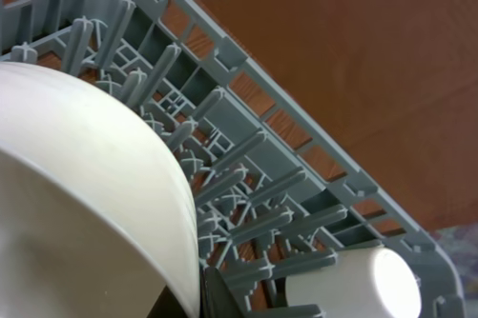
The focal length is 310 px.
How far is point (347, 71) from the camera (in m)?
0.439
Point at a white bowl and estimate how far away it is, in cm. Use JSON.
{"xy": [14, 274], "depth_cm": 12.4}
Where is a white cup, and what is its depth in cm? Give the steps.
Pixel: (363, 289)
Endpoints: (288, 305), (415, 280)
Size in pixels = √((415 - 288)² + (305 - 280)²) = 129 px
Physical size ≈ 10.1 cm
Depth = focal length × physical size / size in pixels = 310 × 10.1 / 129 = 24.3 cm
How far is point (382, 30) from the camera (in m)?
0.393
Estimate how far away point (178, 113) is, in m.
0.326
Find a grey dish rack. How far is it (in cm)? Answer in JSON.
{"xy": [224, 139], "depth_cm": 34.2}
